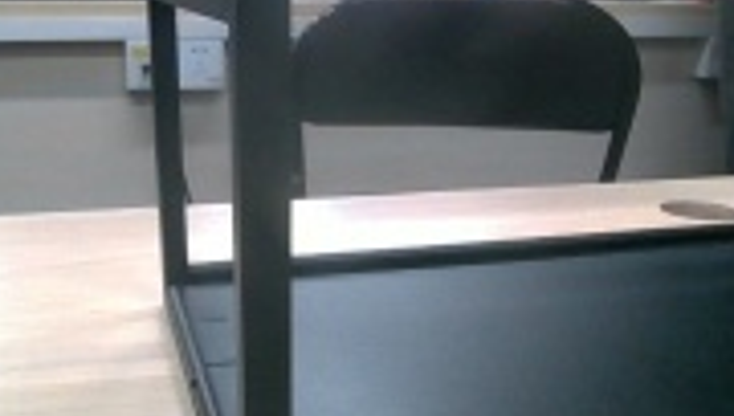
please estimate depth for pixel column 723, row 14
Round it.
1.7 m
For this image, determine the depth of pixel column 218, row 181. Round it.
1.6 m
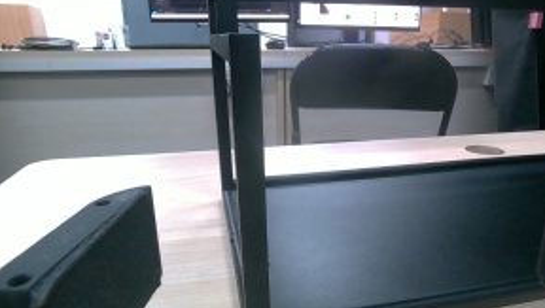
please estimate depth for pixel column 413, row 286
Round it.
0.2 m
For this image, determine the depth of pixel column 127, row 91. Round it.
1.5 m
